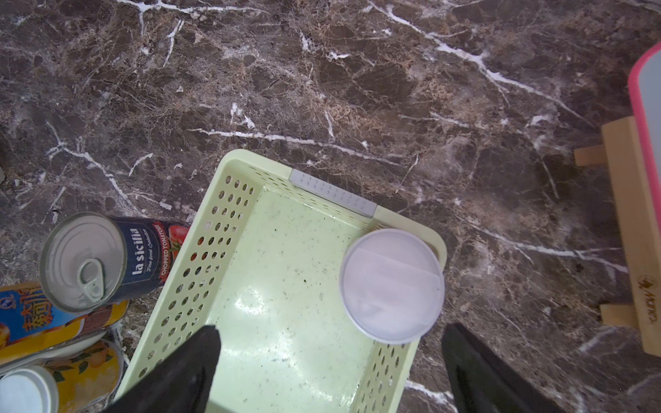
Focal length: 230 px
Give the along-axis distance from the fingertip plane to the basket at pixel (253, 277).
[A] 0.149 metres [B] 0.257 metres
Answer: [A]
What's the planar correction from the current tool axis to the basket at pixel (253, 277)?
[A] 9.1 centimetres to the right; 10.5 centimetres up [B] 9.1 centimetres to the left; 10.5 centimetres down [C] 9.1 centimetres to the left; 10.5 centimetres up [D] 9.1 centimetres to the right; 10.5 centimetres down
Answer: [B]
